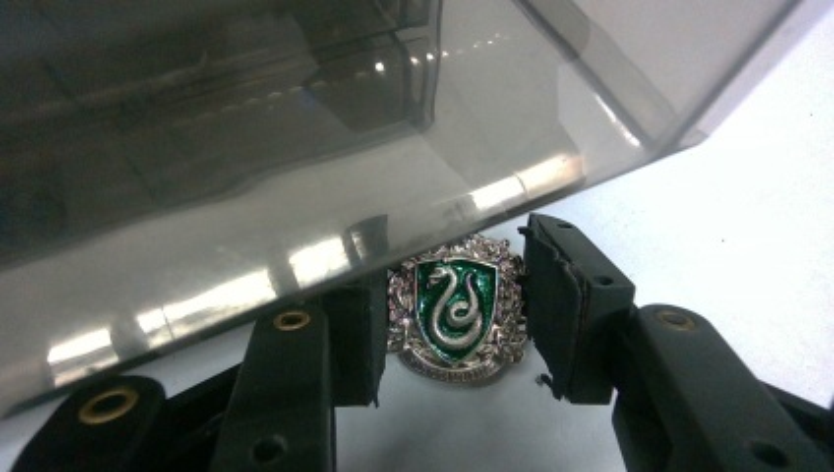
> Tell me the distance from the viewpoint to the small metal badge. Give it in millimetres. Answer in JSON.
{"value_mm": 83}
> Estimate the small metal badge's real width, not how big it looks in the image. Give it in millimetres. Answer in JSON.
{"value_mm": 26}
